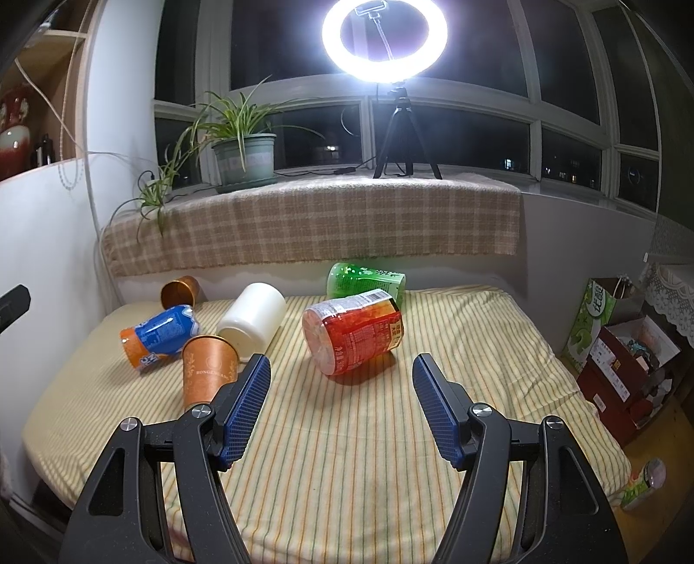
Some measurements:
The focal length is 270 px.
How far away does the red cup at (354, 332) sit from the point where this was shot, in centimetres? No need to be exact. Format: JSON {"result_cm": 27}
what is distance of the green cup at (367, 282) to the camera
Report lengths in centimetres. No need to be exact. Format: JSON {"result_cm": 40}
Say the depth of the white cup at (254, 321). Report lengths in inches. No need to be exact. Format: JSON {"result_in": 12}
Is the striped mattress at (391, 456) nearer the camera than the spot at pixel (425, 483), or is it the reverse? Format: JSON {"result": "spot at pixel (425, 483)"}
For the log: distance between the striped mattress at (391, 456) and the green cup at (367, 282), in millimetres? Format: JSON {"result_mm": 253}
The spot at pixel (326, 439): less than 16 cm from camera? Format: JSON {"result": false}
